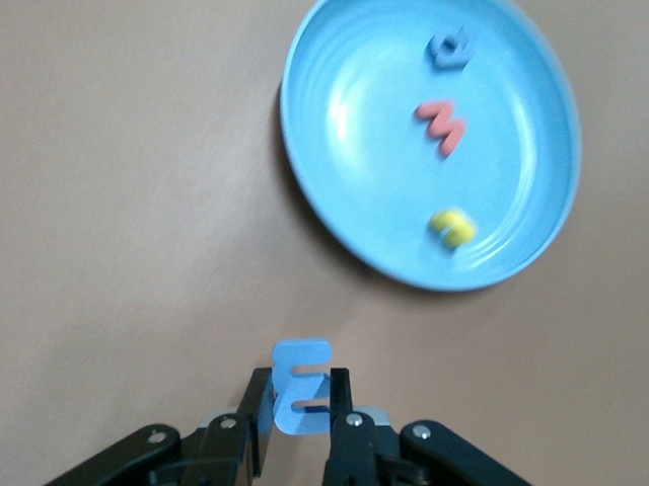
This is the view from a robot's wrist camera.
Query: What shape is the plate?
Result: Round
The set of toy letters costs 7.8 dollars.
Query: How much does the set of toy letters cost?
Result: The set of toy letters costs 7.8 dollars.
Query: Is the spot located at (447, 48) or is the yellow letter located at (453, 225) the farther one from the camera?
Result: The spot located at (447, 48)
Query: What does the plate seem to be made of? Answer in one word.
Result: Plastic
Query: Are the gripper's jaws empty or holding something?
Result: The gripper's jaws are holding something between them.
